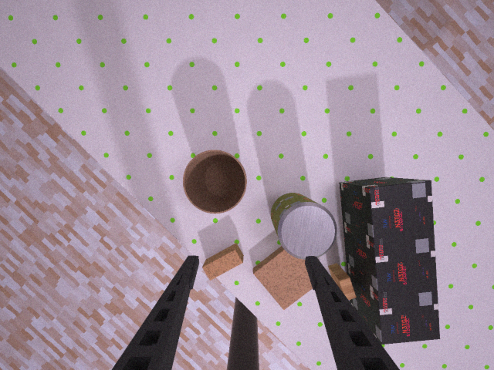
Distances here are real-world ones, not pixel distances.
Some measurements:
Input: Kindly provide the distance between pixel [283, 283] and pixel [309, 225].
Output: about 15.1 cm
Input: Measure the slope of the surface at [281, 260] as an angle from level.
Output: about 0°
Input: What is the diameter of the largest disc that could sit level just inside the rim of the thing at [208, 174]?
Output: about 8.0 cm
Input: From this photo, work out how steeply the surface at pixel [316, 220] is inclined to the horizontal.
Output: about 0°
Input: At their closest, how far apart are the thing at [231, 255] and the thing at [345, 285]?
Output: about 14.8 cm
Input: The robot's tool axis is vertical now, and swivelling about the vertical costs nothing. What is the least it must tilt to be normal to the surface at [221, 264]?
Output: about 0°
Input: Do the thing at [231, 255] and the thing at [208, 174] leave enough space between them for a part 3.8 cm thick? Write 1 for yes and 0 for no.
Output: 1
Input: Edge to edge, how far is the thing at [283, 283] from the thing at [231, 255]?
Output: about 2.8 cm
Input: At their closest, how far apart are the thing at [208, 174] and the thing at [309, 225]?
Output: about 5.4 cm
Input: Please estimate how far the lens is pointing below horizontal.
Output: about 85°
